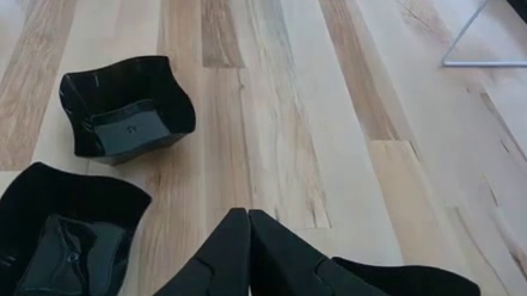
How wide must the gripper open to fit around the black plate at (127, 103)? Use meters. Return JSON.
=> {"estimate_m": 0.091}
